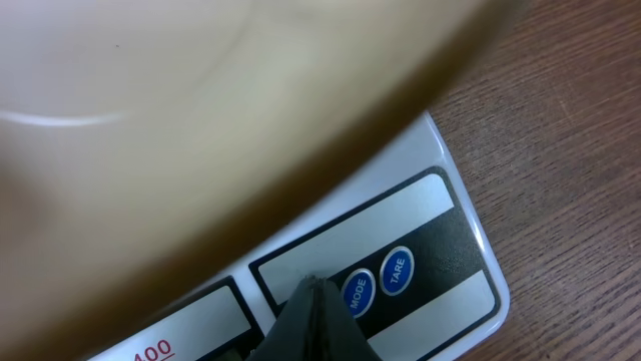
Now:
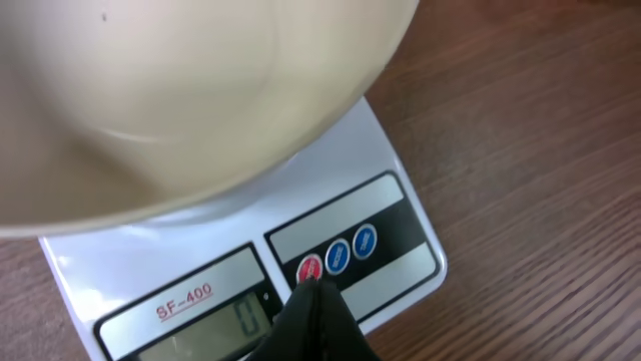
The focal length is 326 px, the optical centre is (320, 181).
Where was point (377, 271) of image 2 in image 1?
[413, 312]
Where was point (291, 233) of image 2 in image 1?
[290, 261]
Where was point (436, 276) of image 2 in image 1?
[495, 315]
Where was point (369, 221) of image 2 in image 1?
[403, 241]
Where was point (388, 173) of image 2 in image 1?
[433, 172]
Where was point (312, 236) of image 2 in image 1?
[322, 264]
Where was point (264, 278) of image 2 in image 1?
[251, 327]
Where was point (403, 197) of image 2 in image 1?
[453, 205]
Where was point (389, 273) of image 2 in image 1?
[430, 314]
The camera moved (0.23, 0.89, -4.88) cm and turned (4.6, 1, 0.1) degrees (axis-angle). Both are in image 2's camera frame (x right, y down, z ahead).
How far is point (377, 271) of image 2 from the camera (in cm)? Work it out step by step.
Match in image 1: (413, 312)
Lens distortion: small
Corrected for the turn = (413, 312) rotated by (-4.6, -1, -0.1) degrees = (410, 343)
Disparity in y = 343 - 271 = 72 px
Pixels from centre = 343 - 181 = 162 px
Depth = (focal length * move down - pixels from centre * move ahead) / disparity = (326 * 0.89 - 162 * (-4.88)) / 72 = (290.14 - (-790.56)) / 72 = 1080.7 / 72 = 15.0 cm
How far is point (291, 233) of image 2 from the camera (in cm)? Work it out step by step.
Match in image 1: (290, 261)
Lens distortion: small
Corrected for the turn = (290, 261) rotated by (-4.6, -1, -0.1) degrees = (284, 290)
Disparity in y = 290 - 233 = 57 px
Pixels from centre = 290 - 181 = 109 px
Depth = (focal length * move down - pixels from centre * move ahead) / disparity = (326 * 0.89 - 109 * (-4.88)) / 57 = (290.14 - (-531.92)) / 57 = 822.06 / 57 = 14.4 cm
